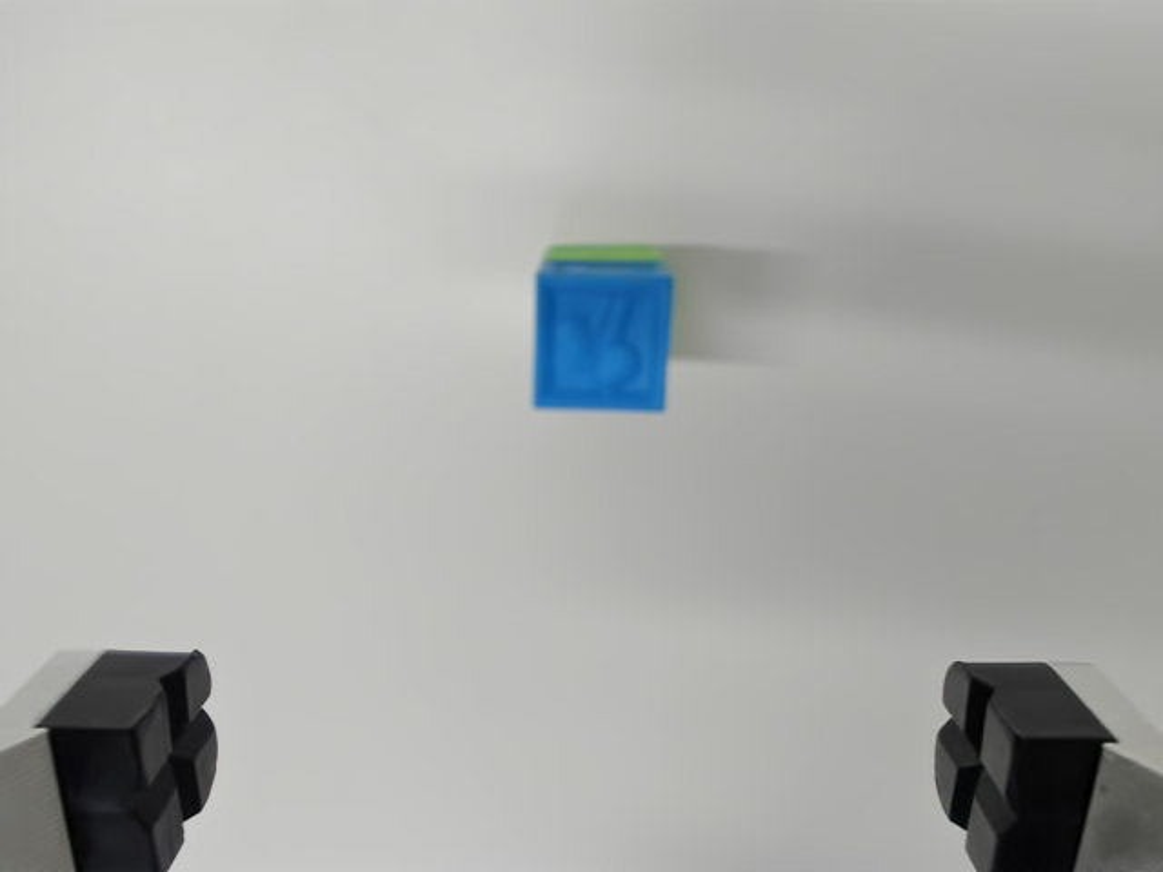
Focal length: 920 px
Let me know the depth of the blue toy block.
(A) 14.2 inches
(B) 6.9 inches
(A)
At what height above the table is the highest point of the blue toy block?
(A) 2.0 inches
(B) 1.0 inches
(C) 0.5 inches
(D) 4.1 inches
(D)
